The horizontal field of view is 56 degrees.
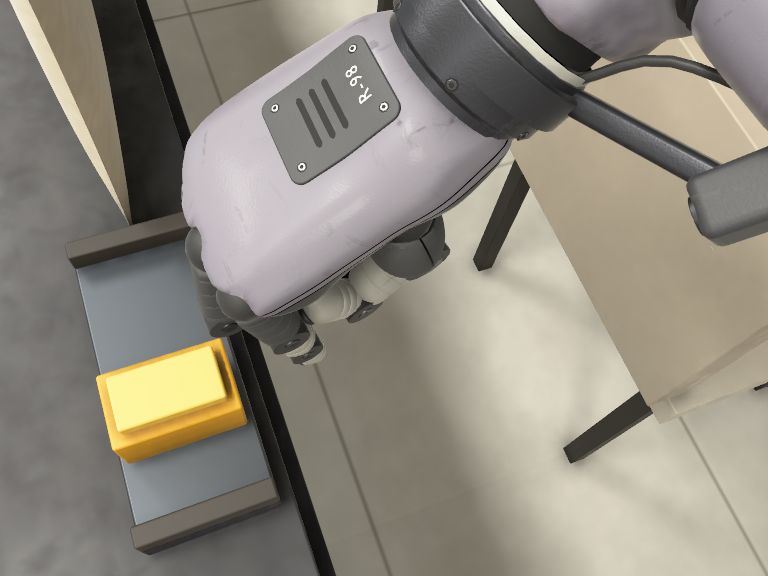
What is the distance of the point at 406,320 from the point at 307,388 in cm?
22.7

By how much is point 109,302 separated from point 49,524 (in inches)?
5.98

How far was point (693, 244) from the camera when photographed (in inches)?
27.61

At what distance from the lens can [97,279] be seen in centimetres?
52.3

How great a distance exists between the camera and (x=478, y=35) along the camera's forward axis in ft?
0.615

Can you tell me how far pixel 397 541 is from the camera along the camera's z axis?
1.200m

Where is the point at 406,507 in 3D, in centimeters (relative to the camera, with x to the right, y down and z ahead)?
(3.8, 37.1, 122.5)

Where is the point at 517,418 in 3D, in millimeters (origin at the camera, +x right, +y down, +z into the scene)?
(241, 235, 1308)

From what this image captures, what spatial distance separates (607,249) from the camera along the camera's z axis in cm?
85.1

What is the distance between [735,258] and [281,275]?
0.553 m

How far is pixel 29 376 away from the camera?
511mm

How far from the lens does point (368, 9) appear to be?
1706 mm

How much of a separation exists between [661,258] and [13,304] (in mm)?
606

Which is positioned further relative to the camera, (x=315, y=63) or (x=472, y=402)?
(x=472, y=402)

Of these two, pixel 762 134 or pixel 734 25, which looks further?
pixel 762 134

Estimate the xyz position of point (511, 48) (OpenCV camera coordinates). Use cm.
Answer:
(3.3, -6.3, 19.0)

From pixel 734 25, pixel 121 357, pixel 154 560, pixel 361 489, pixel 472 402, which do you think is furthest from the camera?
pixel 472 402

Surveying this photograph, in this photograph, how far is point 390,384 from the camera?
1315 millimetres

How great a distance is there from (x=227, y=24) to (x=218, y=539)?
142.3 centimetres

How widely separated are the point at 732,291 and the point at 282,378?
82.6 centimetres

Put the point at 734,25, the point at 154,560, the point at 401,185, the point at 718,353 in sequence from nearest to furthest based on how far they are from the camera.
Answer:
the point at 734,25 → the point at 401,185 → the point at 154,560 → the point at 718,353

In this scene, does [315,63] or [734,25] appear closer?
[734,25]

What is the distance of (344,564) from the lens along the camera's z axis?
1.178 metres
